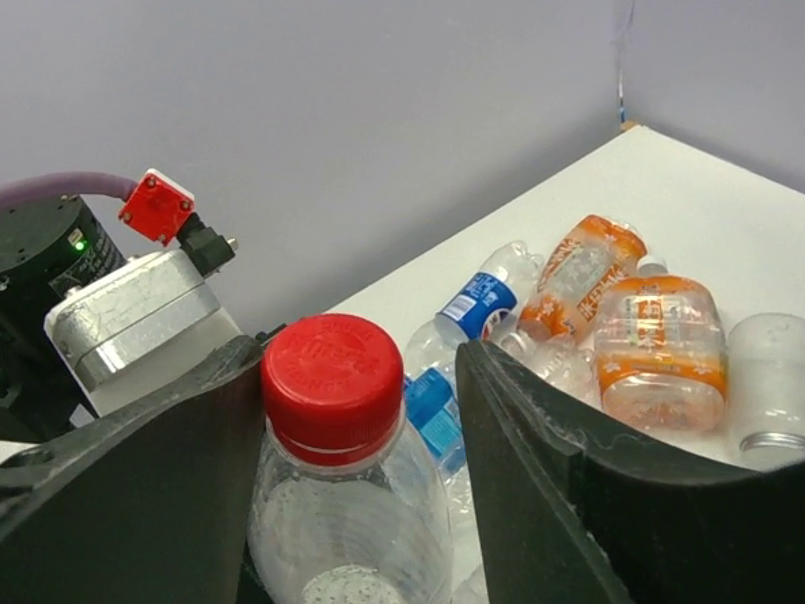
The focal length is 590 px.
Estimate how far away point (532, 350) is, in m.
0.60
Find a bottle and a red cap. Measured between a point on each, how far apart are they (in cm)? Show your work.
Bottle: at (660, 340), depth ~ 52.3 cm
Red cap: at (333, 360), depth ~ 12.6 cm
Difference in the image plane ~ 26.7 cm
Depth difference = 52.3 - 12.6 = 39.7 cm
Straight-line distance = sqrt(difference in the image plane**2 + depth difference**2) = sqrt(26.7**2 + 39.7**2) = 47.8 cm
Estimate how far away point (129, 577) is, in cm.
7.0
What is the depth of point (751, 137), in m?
0.71
